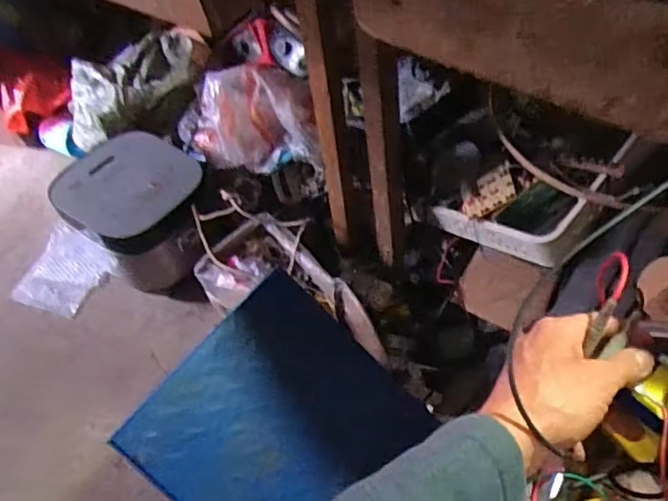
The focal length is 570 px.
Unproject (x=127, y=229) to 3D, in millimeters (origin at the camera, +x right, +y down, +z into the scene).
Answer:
(-421, -42, 1188)

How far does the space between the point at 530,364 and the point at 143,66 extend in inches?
56.68

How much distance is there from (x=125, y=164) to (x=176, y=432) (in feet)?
2.415

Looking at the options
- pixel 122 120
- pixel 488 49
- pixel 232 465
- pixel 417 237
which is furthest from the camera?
pixel 122 120

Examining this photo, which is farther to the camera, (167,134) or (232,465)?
(167,134)

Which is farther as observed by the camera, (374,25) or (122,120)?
(122,120)

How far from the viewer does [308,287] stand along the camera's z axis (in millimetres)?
1115

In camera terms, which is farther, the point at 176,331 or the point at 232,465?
the point at 176,331

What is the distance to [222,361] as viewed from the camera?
822mm

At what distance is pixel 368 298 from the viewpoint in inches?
43.12

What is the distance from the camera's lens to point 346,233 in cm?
121.2

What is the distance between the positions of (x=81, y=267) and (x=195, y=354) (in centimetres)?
75.2

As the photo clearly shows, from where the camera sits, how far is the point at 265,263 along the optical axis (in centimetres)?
113.8

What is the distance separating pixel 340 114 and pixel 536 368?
0.730 m

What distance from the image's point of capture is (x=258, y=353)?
0.850 m

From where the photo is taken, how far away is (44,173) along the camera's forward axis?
170.3 centimetres

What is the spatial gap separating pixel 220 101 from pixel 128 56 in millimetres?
426

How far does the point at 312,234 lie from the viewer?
1.364 metres

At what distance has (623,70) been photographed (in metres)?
0.545

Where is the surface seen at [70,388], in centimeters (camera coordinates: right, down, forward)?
(-52.3, 27.6, 116.3)

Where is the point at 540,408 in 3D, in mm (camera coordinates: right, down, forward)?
(119, 91, 325)

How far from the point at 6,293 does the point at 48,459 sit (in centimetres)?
53.3

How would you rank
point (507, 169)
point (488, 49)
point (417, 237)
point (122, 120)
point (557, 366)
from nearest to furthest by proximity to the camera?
point (557, 366)
point (488, 49)
point (507, 169)
point (417, 237)
point (122, 120)
